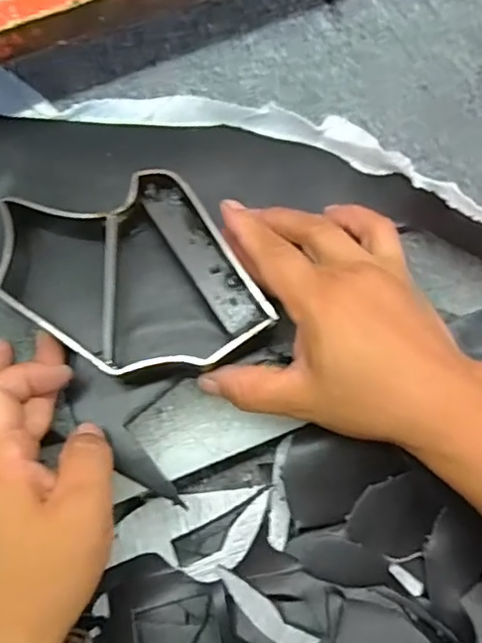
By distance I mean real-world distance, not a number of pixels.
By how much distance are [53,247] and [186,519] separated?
0.571 feet

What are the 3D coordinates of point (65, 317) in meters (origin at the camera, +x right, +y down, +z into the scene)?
(-0.101, -0.002, 0.336)

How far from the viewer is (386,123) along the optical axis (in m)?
0.370

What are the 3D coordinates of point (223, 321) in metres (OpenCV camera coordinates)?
(-0.010, 0.001, 0.319)

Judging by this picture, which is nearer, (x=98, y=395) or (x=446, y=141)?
(x=98, y=395)

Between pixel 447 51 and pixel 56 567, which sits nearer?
pixel 56 567

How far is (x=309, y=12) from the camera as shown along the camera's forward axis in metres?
0.384

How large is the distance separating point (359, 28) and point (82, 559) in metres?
0.346

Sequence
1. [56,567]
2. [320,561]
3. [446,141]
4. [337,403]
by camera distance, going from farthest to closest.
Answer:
[446,141], [320,561], [337,403], [56,567]

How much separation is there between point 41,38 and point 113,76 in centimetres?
6.7

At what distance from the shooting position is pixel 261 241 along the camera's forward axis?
298mm

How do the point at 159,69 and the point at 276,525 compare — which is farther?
the point at 159,69

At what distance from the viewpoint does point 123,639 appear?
30.8 centimetres

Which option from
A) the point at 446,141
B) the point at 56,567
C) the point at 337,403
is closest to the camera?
the point at 56,567

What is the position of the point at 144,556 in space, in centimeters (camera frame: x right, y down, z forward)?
(-5.4, 13.0, 32.4)

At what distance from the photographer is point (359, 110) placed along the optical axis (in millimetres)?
370

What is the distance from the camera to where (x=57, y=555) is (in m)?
0.242

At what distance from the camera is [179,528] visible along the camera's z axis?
13.06 inches

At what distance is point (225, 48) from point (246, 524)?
0.944ft

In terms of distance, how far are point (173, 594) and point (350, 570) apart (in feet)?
0.317

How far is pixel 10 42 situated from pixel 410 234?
23.9cm

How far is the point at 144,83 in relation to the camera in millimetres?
366

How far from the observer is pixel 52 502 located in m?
0.247
